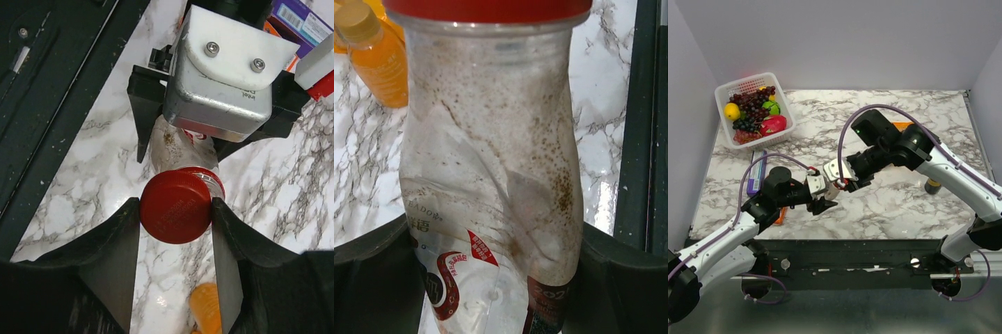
I need the distance from the fingertips to the red cap at (175, 206).
12 mm
